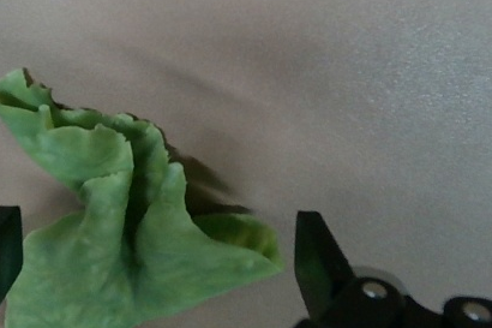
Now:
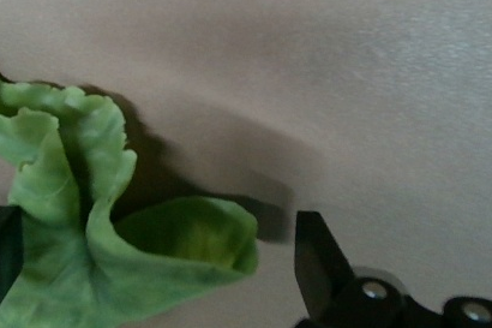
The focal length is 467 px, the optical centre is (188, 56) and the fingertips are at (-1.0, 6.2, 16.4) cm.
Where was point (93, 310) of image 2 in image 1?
[128, 307]
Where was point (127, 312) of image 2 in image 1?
[164, 306]
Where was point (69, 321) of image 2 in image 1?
[106, 319]
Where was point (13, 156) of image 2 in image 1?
[61, 172]
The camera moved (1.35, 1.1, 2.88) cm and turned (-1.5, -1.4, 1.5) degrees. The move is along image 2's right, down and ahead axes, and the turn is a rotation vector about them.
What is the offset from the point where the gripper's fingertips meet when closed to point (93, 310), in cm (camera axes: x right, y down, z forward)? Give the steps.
In image 1: (128, 307)
Lens distortion: small
Corrected for the turn = (128, 307) rotated by (1.5, 1.4, -1.5) degrees = (147, 292)
Parallax in x = 147 − 93 = 54 px
Pixels from centre = 147 − 188 = -41 px
Depth = (focal length × move right − pixels from centre × move ahead) ÷ parallax = (467 × 1.35 − (-41) × 2.88) ÷ 54 = (630.45 − (-118.08)) ÷ 54 = 748.53 ÷ 54 = 13.9 cm
Right of the camera = (x − centre x) × depth ÷ focal length = (93 − 188) × 13.9 ÷ 467 = -2.8 cm
Down from the camera = (y − centre y) × depth ÷ focal length = (310 − 56) × 13.9 ÷ 467 = 7.6 cm
From the fingertips = (right, down, depth) − fingertips = (-2.8, 7.6, 13.9) − (-1.0, 6.2, 16.4) = (-1.8, 1.4, -2.5) cm
Between the fingers? maybe
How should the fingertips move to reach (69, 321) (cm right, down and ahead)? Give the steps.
In image 1: (106, 319)
Lens distortion: small
Corrected for the turn = (106, 319) rotated by (1.5, 1.4, -1.5) degrees = (125, 304)
Parallax in x = 125 − 69 = 56 px
Pixels from centre = 125 − 188 = -63 px
Depth = (focal length × move right − pixels from centre × move ahead) ÷ parallax = (467 × 1.35 − (-63) × 2.88) ÷ 56 = (630.45 − (-181.44)) ÷ 56 = 811.89 ÷ 56 = 14.5 cm
Right of the camera = (x − centre x) × depth ÷ focal length = (69 − 188) × 14.5 ÷ 467 = -3.7 cm
Down from the camera = (y − centre y) × depth ÷ focal length = (321 − 56) × 14.5 ÷ 467 = 8.2 cm
From the fingertips = (right, down, depth) − fingertips = (-3.7, 8.2, 14.5) − (-1.0, 6.2, 16.4) = (-2.7, 2.0, -1.9) cm
Between the fingers? no
